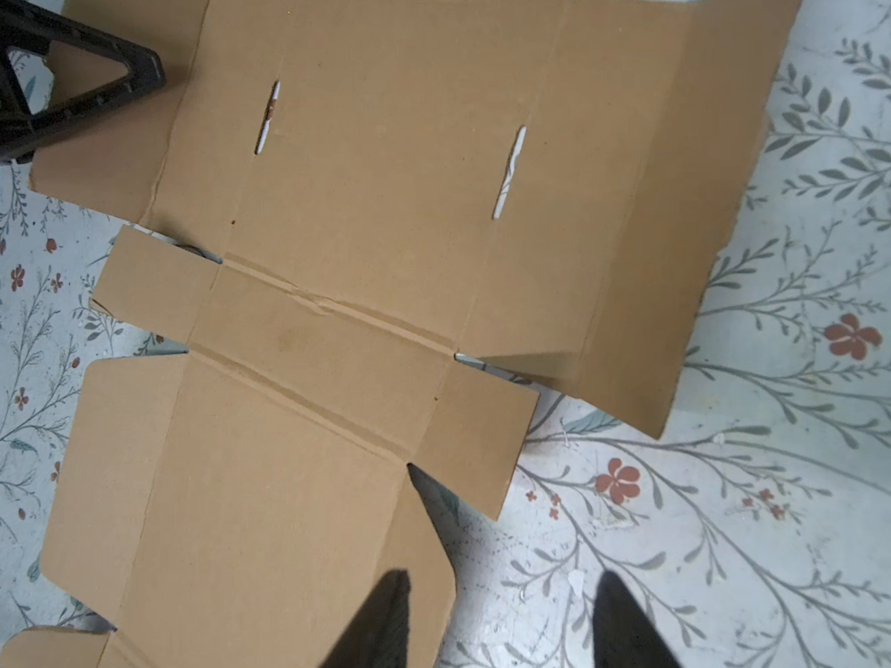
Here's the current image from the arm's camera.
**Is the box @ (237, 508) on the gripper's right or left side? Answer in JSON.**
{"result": "left"}

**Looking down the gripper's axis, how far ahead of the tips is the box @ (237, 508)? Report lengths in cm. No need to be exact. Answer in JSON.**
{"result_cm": 11}

